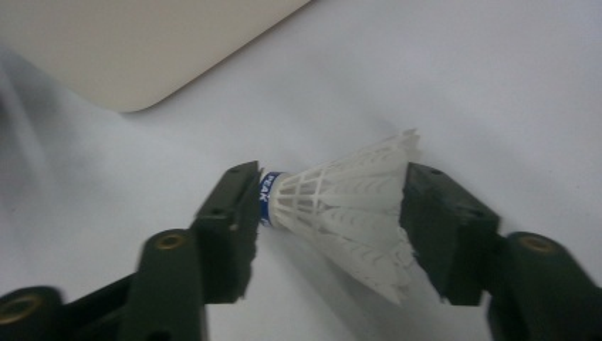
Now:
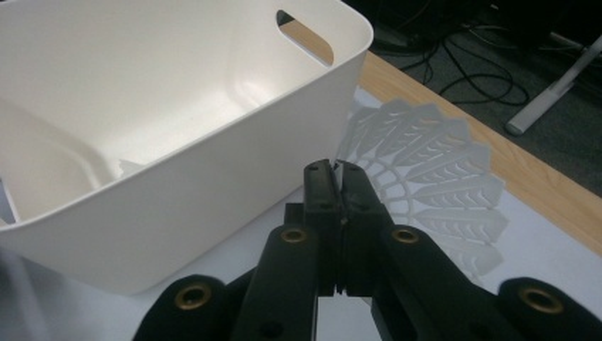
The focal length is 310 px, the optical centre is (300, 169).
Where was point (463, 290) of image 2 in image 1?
on the gripper
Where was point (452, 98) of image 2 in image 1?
out of view
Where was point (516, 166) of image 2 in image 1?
out of view
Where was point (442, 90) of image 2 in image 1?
out of view
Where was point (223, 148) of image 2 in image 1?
out of view
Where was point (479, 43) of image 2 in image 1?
out of view
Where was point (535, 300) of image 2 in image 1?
on the gripper
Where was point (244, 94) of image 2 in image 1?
out of view
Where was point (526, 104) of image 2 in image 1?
out of view
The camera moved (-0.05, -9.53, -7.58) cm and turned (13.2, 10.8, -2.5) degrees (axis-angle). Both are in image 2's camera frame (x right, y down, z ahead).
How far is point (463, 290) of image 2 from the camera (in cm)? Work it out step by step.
In image 1: it moves with the camera, so can't triangulate
Depth: about 5.5 cm
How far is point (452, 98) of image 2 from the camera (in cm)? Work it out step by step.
In image 1: out of view, so can't triangulate
Depth: about 135.8 cm
